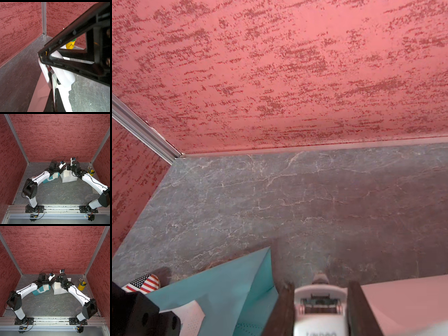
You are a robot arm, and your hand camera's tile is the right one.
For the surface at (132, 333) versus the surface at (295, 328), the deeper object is the surface at (132, 333).
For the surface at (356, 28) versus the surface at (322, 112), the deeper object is the surface at (322, 112).
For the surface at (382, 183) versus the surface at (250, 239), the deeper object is the surface at (250, 239).
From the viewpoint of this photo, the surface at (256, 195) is 53.7 cm away.
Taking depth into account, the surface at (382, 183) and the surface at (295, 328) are 39.1 cm apart.
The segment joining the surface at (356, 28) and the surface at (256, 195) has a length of 36.9 cm.
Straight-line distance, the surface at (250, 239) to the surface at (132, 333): 34.1 cm.
